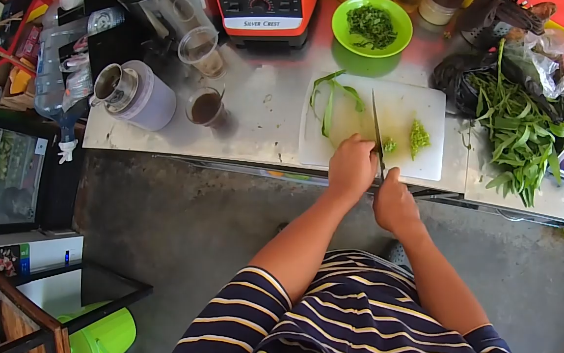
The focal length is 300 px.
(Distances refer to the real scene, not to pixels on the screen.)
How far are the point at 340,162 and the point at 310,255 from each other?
187mm

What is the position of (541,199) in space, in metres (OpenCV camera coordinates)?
(0.611, 0.037, 0.523)

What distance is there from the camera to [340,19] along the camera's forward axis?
59.4 cm

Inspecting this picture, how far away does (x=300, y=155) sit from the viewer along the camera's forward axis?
0.622 metres

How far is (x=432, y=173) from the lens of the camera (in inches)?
22.47

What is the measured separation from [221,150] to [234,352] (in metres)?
0.474

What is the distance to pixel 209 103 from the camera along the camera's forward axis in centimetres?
59.6

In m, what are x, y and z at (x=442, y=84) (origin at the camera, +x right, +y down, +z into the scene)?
(0.331, -0.211, 0.564)

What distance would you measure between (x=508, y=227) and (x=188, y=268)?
1673mm

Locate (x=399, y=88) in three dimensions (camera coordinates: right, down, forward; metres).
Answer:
(0.243, -0.196, 0.599)

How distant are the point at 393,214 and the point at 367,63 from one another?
1.221 ft

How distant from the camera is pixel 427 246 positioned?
1.362ft

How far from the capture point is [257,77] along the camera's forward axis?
2.178 feet

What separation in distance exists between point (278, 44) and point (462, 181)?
52.0cm

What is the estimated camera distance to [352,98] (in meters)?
0.607

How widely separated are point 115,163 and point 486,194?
5.821 ft

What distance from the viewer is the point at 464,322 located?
32.7 cm

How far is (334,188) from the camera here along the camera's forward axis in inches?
19.69
